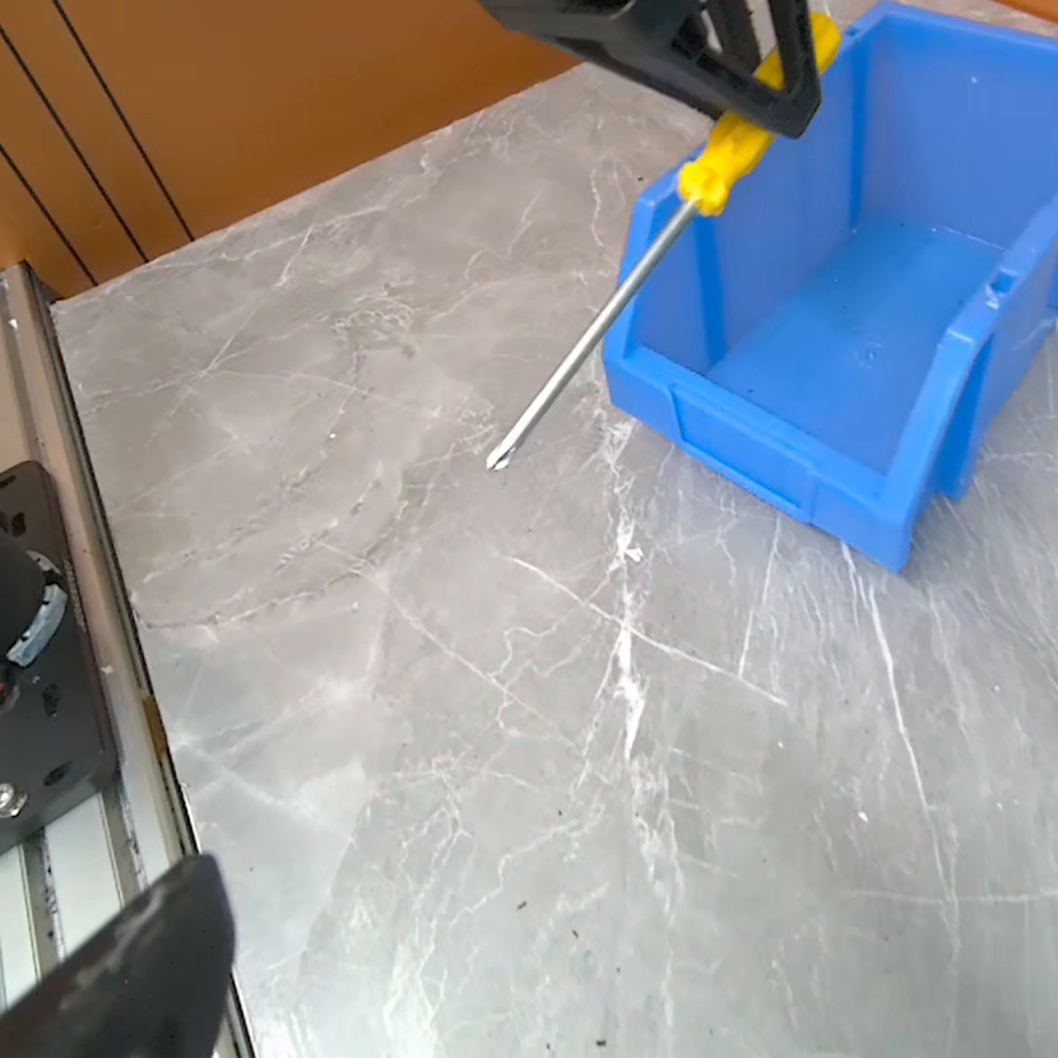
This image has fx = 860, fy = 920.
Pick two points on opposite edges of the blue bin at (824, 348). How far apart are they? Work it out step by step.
Real size ≈ 25.3 cm
Edge pixels: (738, 484), (1040, 37)
Apparent size = √((1040 - 738)² + (484 - 37)²) = 539 px
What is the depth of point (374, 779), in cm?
33.1
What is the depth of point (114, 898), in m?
0.316
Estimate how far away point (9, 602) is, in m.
0.367
